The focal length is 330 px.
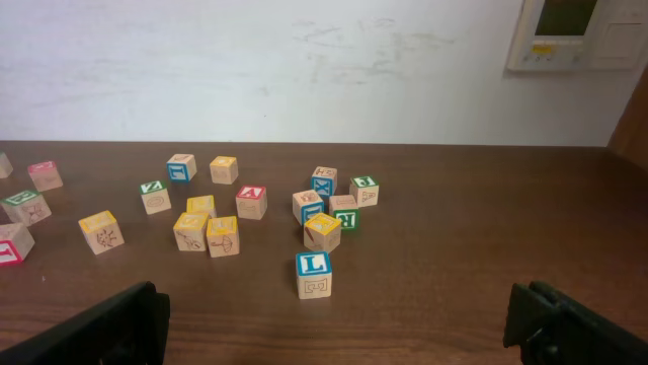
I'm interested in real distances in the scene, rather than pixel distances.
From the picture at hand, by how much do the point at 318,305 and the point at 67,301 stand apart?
232mm

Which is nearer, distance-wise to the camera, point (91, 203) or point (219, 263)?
point (219, 263)

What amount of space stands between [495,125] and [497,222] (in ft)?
0.920

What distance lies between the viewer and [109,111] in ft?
1.964

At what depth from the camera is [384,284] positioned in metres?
0.324

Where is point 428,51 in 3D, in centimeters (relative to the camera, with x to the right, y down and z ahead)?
(18.2, -22.0, 55.4)

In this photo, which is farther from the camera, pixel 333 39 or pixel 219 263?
pixel 333 39

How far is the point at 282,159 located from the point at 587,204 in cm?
46.1

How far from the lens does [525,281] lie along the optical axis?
33.0 cm

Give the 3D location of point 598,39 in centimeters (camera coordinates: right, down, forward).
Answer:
(46.2, -23.7, 54.2)

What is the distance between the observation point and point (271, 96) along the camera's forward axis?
591 millimetres

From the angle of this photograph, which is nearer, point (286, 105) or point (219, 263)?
point (219, 263)

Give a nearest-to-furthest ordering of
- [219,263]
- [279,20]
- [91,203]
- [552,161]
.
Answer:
1. [219,263]
2. [91,203]
3. [279,20]
4. [552,161]

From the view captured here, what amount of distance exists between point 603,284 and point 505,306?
0.345 m

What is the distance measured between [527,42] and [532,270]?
0.400m

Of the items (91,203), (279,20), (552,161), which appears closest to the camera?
(91,203)

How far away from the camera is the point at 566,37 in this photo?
0.540 metres

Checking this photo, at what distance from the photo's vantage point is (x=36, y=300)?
0.301 m

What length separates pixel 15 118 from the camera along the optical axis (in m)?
0.602

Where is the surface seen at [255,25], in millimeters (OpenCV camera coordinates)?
(-107, -253, 534)

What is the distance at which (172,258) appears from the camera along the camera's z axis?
0.353 meters

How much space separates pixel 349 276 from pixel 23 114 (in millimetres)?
672

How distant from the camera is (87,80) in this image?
0.571m
